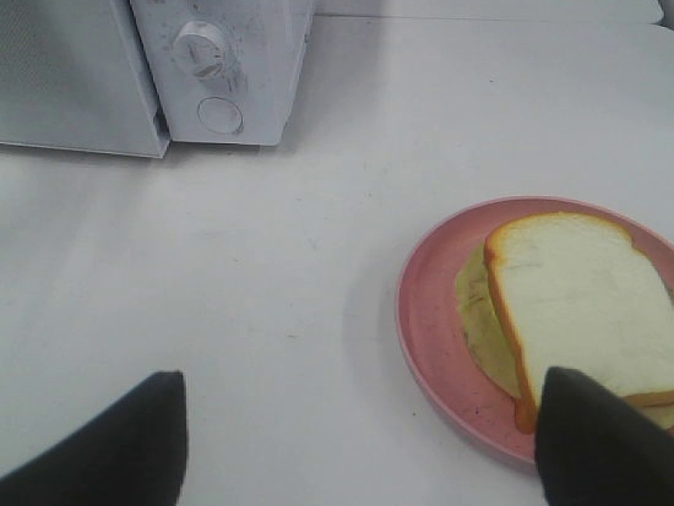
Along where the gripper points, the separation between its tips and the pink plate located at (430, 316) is 27.1cm.
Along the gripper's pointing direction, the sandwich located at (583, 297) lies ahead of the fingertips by 23.4cm.
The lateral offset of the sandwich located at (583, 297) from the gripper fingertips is 13.9cm to the right.
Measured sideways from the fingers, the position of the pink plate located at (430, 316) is 5.2cm to the right.
